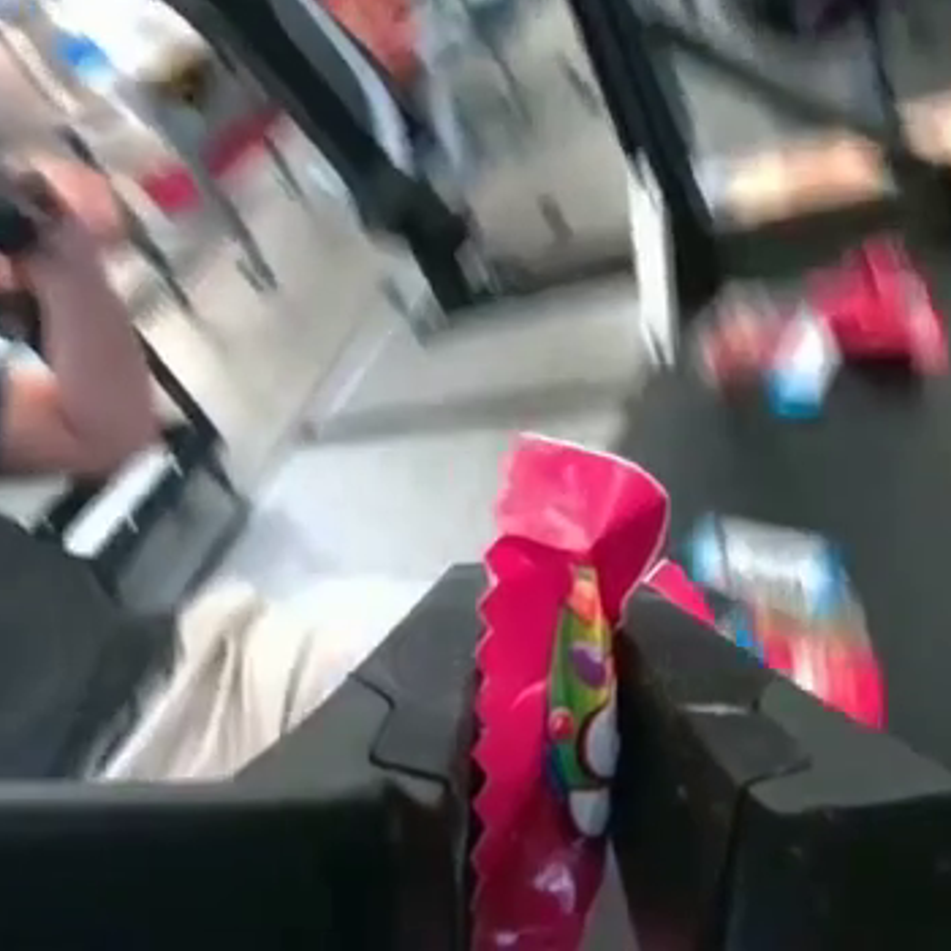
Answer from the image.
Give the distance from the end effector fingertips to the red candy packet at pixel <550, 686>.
25 mm
